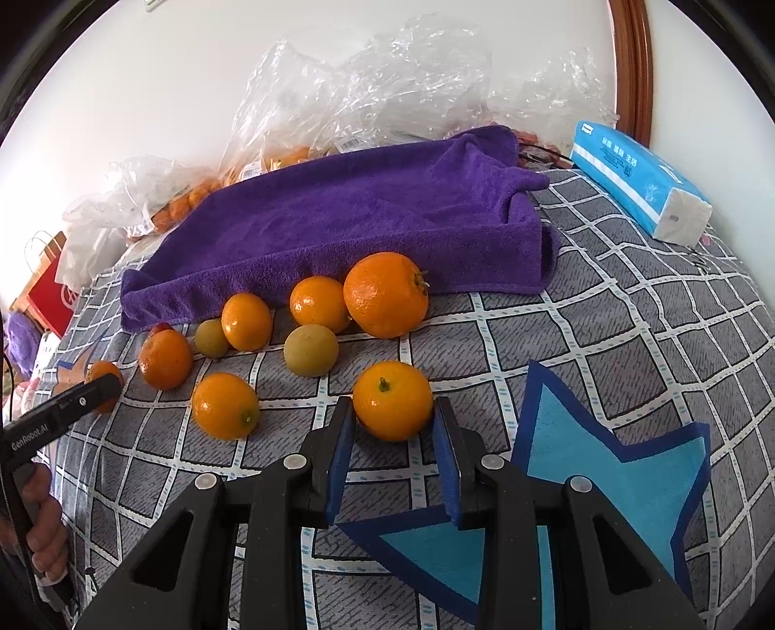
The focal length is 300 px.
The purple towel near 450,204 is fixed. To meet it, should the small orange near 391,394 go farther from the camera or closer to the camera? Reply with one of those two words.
farther
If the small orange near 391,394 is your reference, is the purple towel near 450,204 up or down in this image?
up
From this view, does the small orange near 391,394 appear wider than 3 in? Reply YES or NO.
NO.
